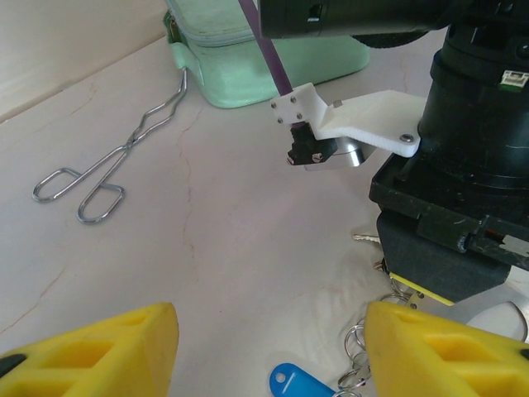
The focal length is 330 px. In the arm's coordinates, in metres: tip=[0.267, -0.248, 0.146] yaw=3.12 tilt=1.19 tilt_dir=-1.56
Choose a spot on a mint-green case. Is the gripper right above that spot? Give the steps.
Mint-green case: pixel (216, 47)
Going straight down, the gripper lands: below the picture
Gap right in the picture ~ -0.057 m
Gap up in the picture ~ 0.303 m
Picture right, in the arm's axes = (cos(yaw), sin(yaw)) = (cos(3.12), sin(3.12)) = (-1.000, 0.022)
Picture up, in the arm's axes = (-sin(yaw), cos(yaw)) = (-0.022, -1.000)
Move = gap right * picture right + gap up * picture up = -0.057 * (-1.000, 0.022) + 0.303 * (-0.022, -1.000) = (0.050, -0.304) m
New position = tip + move = (0.267, -0.248) + (0.050, -0.304) = (0.317, -0.552) m
Length of the move = sqrt(0.050**2 + (-0.304)**2) = 0.308 m
Lined up (within 0.02 m)? 0.308 >= 0.02, so no
